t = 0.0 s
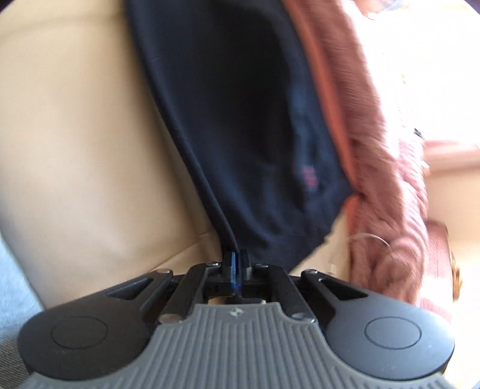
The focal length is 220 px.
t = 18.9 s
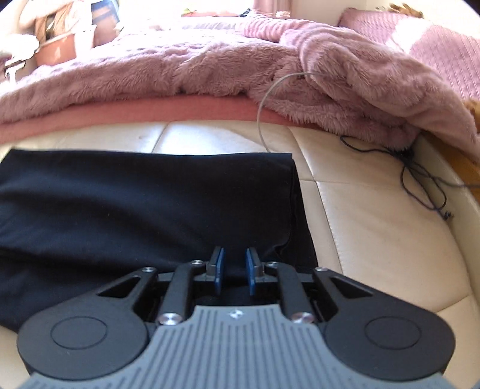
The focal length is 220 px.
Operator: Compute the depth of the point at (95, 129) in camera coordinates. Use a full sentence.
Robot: From where the picture was taken, the point at (95, 129) is about 326 mm away.
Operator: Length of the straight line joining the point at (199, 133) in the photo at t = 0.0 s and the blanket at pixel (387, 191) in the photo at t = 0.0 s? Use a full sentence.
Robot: From the point at (199, 133) in the photo at t = 0.0 s to the blanket at pixel (387, 191) in the photo at t = 0.0 s it is 450 mm.
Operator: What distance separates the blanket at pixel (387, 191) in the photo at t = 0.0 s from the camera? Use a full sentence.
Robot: The distance between the lens and the blanket at pixel (387, 191) in the photo at t = 0.0 s is 427 mm.
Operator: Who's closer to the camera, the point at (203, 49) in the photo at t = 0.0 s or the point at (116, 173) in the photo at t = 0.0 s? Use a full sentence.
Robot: Between the point at (203, 49) in the photo at t = 0.0 s and the point at (116, 173) in the photo at t = 0.0 s, the one more in the foreground is the point at (116, 173) in the photo at t = 0.0 s.
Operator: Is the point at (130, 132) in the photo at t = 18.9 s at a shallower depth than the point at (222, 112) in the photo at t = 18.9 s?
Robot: Yes
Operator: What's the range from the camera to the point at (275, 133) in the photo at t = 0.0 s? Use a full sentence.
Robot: The point at (275, 133) in the photo at t = 0.0 s lies at roughly 228 mm from the camera.
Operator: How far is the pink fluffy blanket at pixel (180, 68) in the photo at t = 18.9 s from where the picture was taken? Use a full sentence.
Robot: The estimated depth of the pink fluffy blanket at pixel (180, 68) in the photo at t = 18.9 s from the camera is 362 mm.
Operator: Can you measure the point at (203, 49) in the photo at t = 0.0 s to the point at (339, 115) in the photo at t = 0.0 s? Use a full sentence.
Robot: distance from the point at (203, 49) in the photo at t = 0.0 s to the point at (339, 115) in the photo at t = 0.0 s is roughly 362 mm
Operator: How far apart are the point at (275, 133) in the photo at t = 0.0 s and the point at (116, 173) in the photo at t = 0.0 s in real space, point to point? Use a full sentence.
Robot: distance from the point at (275, 133) in the photo at t = 0.0 s to the point at (116, 173) in the photo at t = 0.0 s is roughly 163 mm
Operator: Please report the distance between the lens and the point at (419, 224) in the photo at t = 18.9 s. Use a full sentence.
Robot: From the lens, the point at (419, 224) in the photo at t = 18.9 s is about 209 mm away.
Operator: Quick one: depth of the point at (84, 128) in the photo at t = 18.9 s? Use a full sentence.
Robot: The estimated depth of the point at (84, 128) in the photo at t = 18.9 s from the camera is 330 mm.
